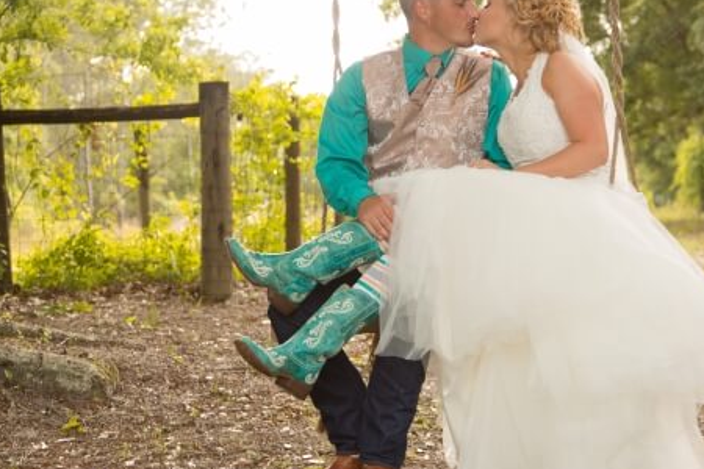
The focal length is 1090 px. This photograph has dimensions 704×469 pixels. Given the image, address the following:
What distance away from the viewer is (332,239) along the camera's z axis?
12.0 ft

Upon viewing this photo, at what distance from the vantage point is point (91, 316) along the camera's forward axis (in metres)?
7.14

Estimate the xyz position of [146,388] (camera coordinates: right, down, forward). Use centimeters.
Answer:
(-95, 71, 510)

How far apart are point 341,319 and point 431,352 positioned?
319 mm

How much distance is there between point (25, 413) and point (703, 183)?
2522 centimetres

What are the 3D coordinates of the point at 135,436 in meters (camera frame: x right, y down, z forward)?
(-0.86, 0.81, 4.40)

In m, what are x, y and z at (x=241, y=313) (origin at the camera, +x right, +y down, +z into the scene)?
(-0.77, 0.55, 7.63)

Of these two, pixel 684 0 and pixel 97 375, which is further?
pixel 684 0

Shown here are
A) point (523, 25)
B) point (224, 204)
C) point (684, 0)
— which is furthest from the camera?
point (684, 0)

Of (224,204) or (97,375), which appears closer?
(97,375)

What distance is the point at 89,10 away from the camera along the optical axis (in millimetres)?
12118

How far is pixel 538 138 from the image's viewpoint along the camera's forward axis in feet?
11.5

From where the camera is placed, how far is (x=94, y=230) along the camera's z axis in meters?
8.71

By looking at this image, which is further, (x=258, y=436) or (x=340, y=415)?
(x=258, y=436)

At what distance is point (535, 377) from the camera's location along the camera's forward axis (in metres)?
3.21

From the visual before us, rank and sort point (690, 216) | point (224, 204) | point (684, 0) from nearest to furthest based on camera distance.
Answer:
1. point (224, 204)
2. point (684, 0)
3. point (690, 216)

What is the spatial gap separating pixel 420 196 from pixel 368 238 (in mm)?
349

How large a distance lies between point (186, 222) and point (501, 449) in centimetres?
648

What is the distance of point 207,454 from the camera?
4.24 m

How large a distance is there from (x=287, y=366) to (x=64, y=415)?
1.54m

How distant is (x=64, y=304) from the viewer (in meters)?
7.54

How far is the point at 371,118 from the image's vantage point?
3849mm

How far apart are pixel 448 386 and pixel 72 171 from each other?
5.80 m
